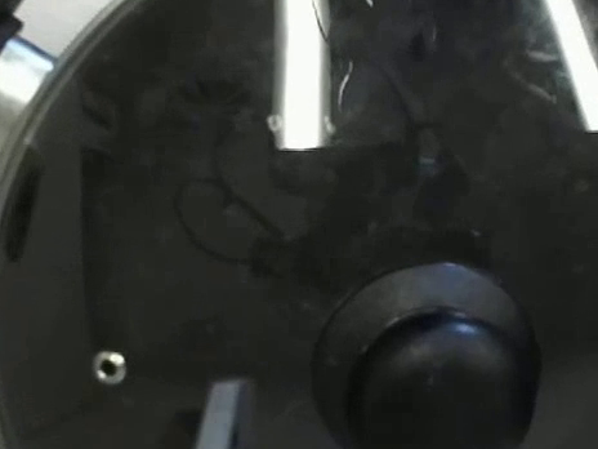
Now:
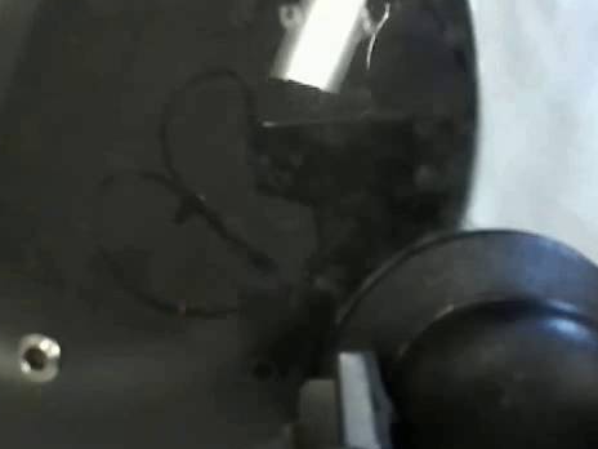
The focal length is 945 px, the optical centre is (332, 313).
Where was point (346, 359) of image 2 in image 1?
moved
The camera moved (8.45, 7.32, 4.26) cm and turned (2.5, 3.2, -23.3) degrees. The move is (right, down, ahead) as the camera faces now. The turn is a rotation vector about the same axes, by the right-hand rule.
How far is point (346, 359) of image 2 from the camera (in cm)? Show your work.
Same point in image 1: it moved, so can't triangulate
Depth by eye ≈ 16.1 cm
